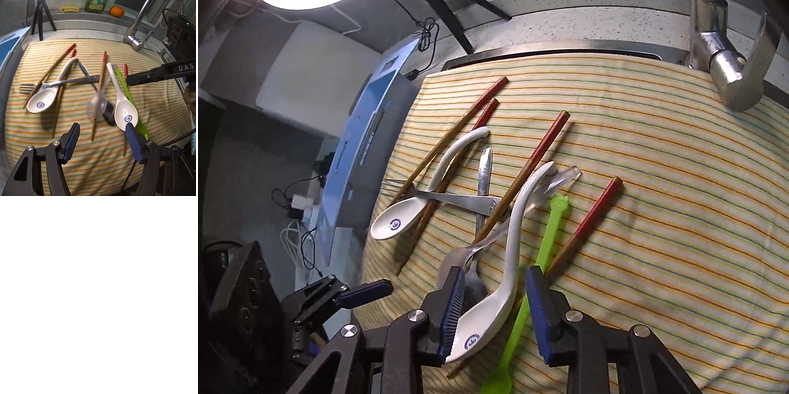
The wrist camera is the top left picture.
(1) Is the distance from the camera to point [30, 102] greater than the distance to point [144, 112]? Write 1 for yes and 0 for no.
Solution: 0
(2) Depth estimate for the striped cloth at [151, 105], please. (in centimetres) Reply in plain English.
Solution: Maybe 20.9 centimetres.
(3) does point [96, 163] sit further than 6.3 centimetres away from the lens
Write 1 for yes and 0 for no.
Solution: 1
